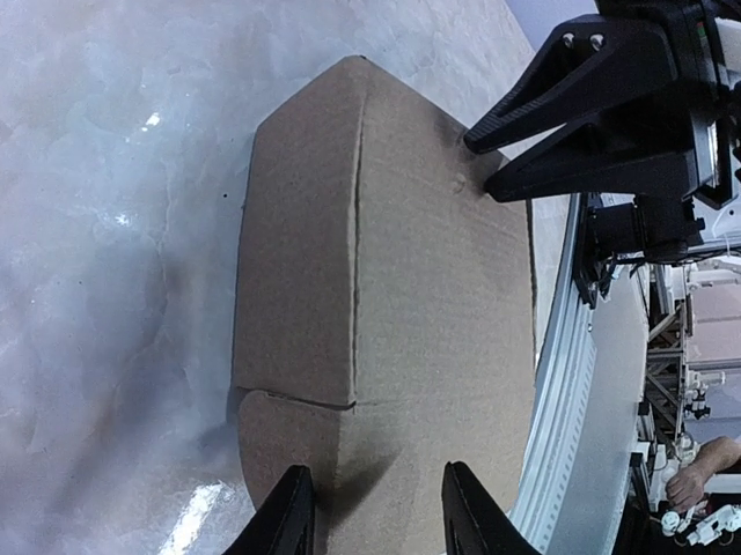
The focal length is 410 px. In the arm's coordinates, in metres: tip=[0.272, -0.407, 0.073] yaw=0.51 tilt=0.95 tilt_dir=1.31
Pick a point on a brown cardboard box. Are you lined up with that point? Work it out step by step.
Brown cardboard box: pixel (384, 340)
Going straight down, the gripper lands at: (368, 477)
Offset right in the image ≈ 0.005 m
Offset up in the image ≈ 0.036 m
Image right, in the arm's axes = (cos(yaw), sin(yaw)) = (cos(0.51), sin(0.51)) = (0.873, 0.488)
Image up, in the arm's axes = (-sin(yaw), cos(yaw)) = (-0.488, 0.873)
Move = offset right × image right + offset up × image up = 0.005 × (0.873, 0.488) + 0.036 × (-0.488, 0.873) = (-0.013, 0.034) m
New position = tip + move = (0.272, -0.407) + (-0.013, 0.034) = (0.259, -0.373) m
Distance to move = √((-0.013)² + 0.034²) = 0.036 m
Lined up (within 0.02 m)? 0.036 ≥ 0.02, so no
